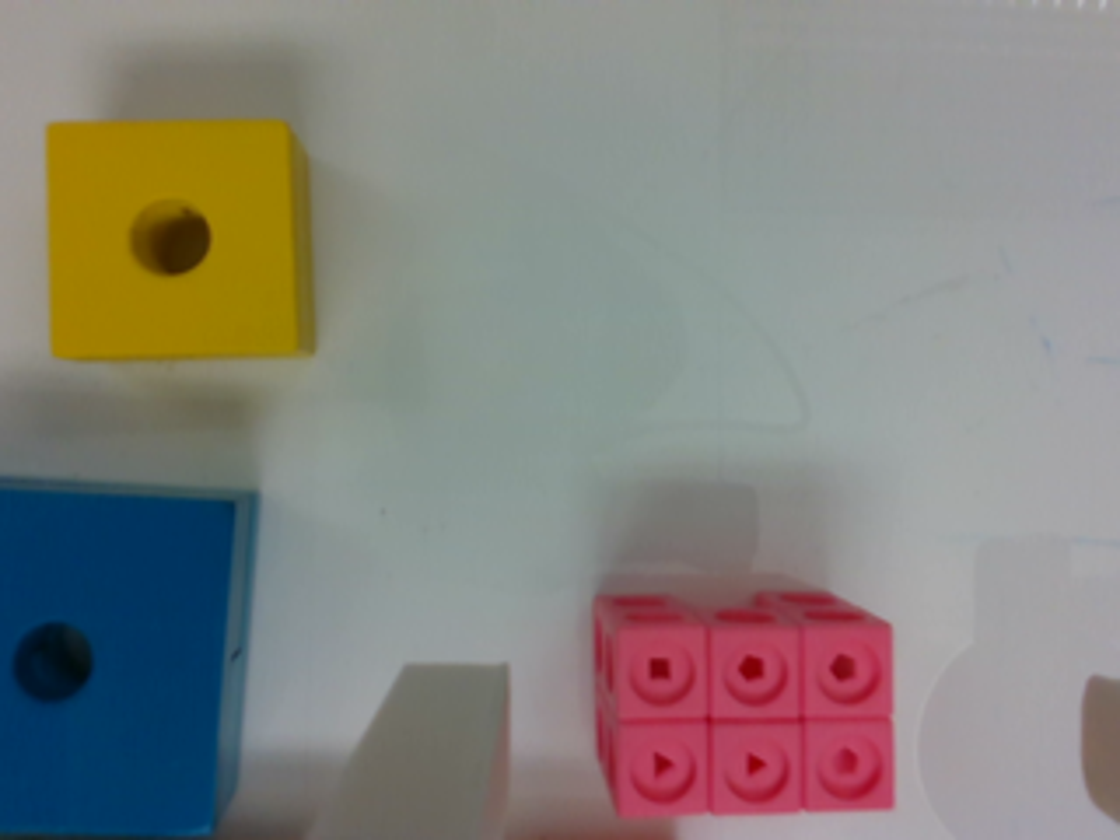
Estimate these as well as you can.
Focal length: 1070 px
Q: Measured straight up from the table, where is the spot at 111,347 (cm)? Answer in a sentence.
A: Measured up from the table, the spot at 111,347 is at 2.9 cm.
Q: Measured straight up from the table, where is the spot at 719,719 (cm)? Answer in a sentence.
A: Measured up from the table, the spot at 719,719 is at 3.7 cm.
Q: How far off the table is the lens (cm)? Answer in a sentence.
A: The lens's height over the table is 26.2 cm.
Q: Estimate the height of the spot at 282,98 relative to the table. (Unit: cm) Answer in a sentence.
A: The spot at 282,98 is 0.0 cm above the table.
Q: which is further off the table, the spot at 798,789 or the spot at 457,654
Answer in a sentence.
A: Of the spot at 798,789 and the spot at 457,654, the spot at 798,789 is higher.
